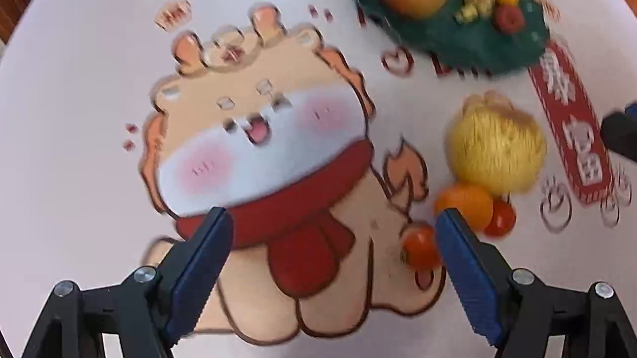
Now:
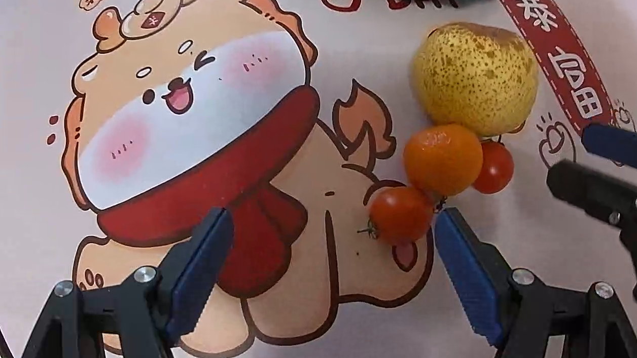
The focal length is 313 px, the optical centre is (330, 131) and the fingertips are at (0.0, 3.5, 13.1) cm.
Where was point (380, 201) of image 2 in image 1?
[412, 236]
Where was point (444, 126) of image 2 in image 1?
[466, 183]
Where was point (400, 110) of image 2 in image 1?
[435, 167]
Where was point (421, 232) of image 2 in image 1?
[438, 262]
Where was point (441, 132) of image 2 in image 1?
[465, 191]
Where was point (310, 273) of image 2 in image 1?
[351, 284]
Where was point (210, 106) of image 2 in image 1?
[285, 143]
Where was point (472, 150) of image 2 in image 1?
[486, 207]
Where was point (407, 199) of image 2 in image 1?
[432, 237]
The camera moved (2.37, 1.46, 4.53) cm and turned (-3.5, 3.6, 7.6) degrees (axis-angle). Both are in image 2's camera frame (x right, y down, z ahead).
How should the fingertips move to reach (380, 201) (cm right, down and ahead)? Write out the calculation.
Match in image 1: (412, 236)
Lens distortion: too large to triangulate
Depth by eye: about 13.9 cm
Right of the camera = (x - centre x) * depth / focal length = (380 - 330) * 13.9 / 313 = 2.2 cm
Down from the camera = (y - centre y) * depth / focal length = (201 - 131) * 13.9 / 313 = 3.1 cm
From the fingertips = (right, down, depth) - fingertips = (2.2, 3.1, 13.9) - (0.0, 3.5, 13.1) = (2.2, -0.4, 0.8) cm
Between the fingers? maybe
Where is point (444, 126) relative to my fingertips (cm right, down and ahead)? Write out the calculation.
Match in image 1: (466, 183)
Lens distortion: too large to triangulate
Depth by eye: about 14.3 cm
Right of the camera: about 5.4 cm
Down from the camera: about -0.2 cm
From the fingertips = (right, down, depth) - fingertips = (5.4, -0.2, 14.3) - (0.0, 3.5, 13.1) = (5.4, -3.7, 1.2) cm
Between the fingers? no
